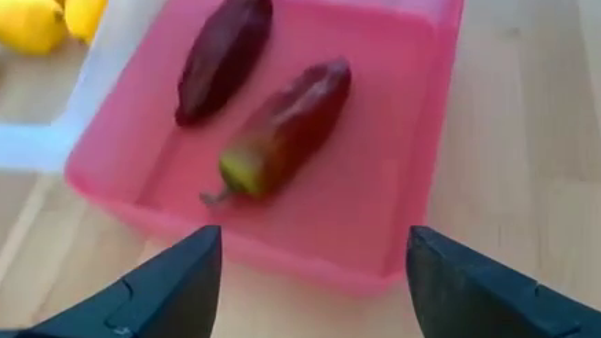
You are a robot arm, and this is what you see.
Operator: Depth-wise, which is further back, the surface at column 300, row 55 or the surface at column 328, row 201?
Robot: the surface at column 300, row 55
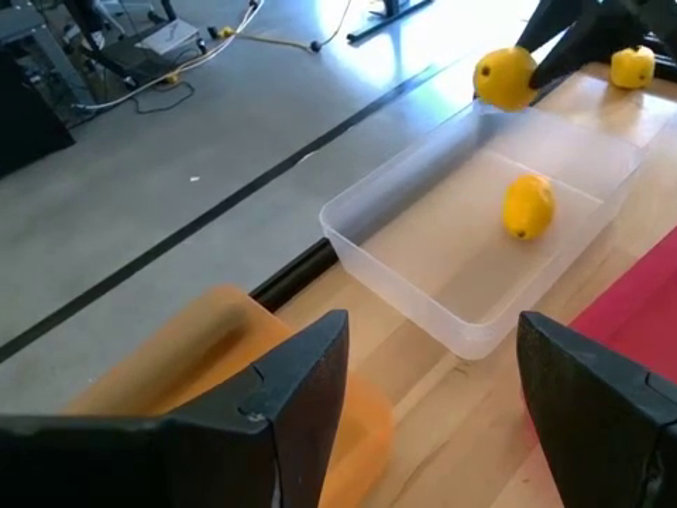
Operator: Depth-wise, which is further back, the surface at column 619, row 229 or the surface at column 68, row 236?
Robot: the surface at column 68, row 236
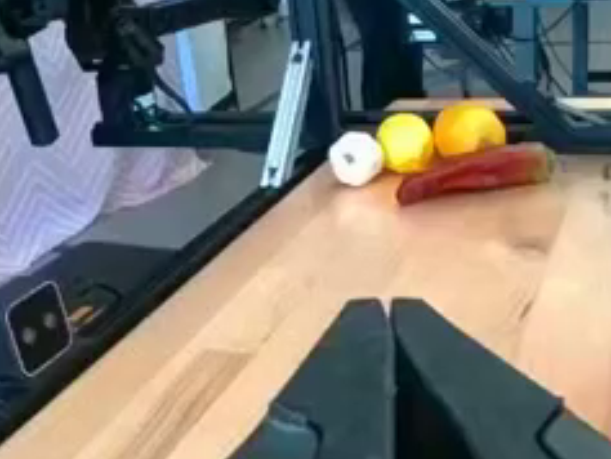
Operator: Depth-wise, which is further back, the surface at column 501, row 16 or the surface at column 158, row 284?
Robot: the surface at column 501, row 16
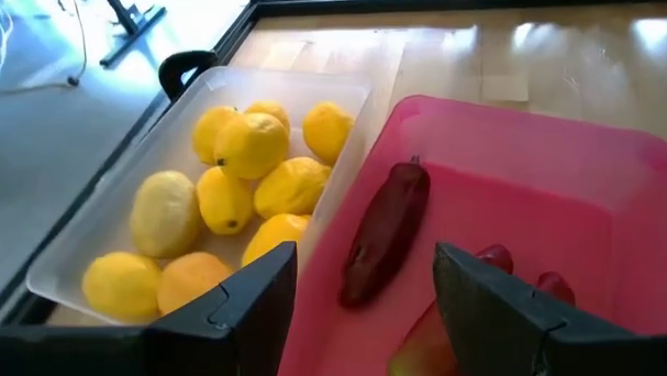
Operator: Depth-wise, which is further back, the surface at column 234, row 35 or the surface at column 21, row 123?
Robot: the surface at column 21, row 123
